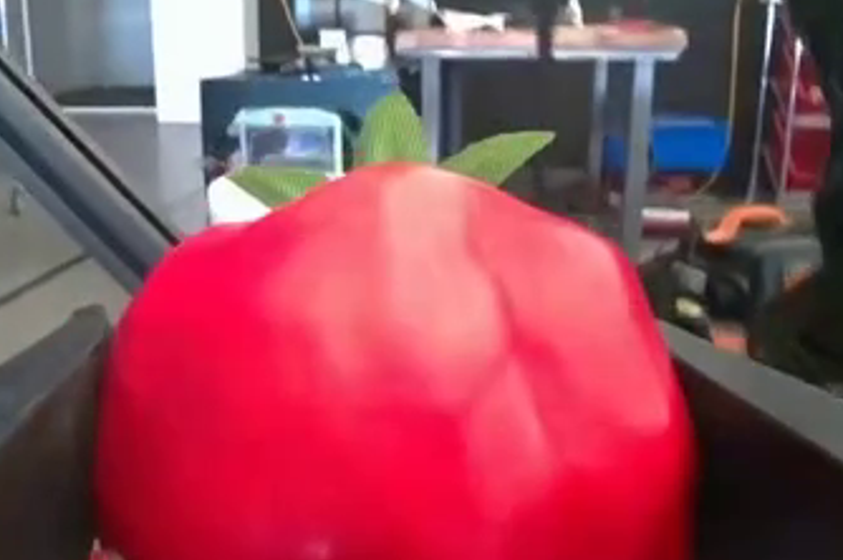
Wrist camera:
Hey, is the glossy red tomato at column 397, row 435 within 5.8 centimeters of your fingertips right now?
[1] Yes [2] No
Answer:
1
